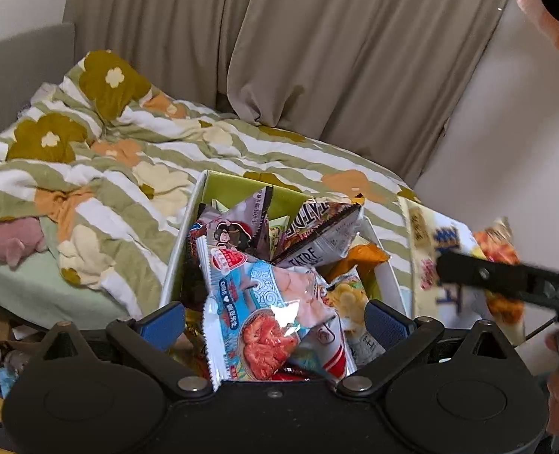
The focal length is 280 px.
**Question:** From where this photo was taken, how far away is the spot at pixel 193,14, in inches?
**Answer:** Maybe 37.2 in.

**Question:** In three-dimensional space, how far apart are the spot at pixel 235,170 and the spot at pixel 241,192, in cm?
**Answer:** Somewhere around 58.9 cm.

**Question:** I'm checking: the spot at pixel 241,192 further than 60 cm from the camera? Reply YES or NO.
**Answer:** NO

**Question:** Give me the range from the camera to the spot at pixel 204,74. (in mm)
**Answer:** It's about 1170 mm away.

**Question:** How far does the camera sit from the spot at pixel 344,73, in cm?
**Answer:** That's 118.8 cm.

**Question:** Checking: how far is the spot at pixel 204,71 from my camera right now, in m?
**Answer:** Somewhere near 1.162 m.

